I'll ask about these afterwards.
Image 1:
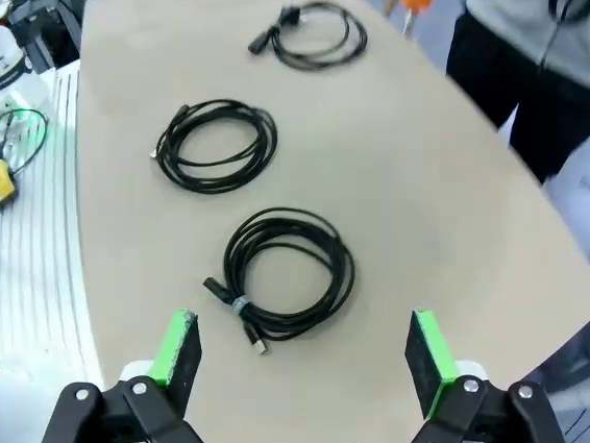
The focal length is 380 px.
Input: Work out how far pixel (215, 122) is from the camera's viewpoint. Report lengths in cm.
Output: Close to 52.6 cm.
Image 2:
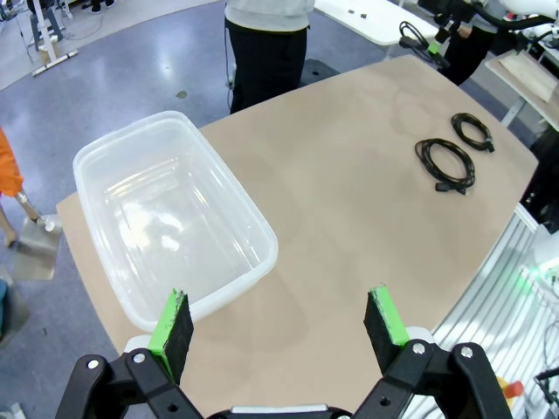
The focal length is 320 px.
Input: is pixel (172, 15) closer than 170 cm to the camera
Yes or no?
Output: no
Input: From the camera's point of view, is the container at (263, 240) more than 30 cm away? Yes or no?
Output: yes
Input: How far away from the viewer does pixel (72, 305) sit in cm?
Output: Maybe 123.4 cm.
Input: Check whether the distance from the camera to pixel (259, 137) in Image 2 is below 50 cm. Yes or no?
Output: no
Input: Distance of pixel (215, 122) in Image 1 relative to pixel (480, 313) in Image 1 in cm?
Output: Best guess: 43.0 cm.
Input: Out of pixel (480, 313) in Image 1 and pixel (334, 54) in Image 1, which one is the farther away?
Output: It would be pixel (334, 54) in Image 1.
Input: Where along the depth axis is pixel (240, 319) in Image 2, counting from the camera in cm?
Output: Roughly 45.3 cm from the viewpoint.
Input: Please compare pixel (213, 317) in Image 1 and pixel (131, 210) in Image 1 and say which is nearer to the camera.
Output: Pixel (213, 317) in Image 1, I think.
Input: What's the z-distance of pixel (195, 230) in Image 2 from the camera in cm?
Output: Around 51.9 cm.
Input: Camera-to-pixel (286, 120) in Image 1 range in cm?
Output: Maybe 52.1 cm.
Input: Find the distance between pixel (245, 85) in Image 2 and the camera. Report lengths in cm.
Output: Somewhere near 103.2 cm.
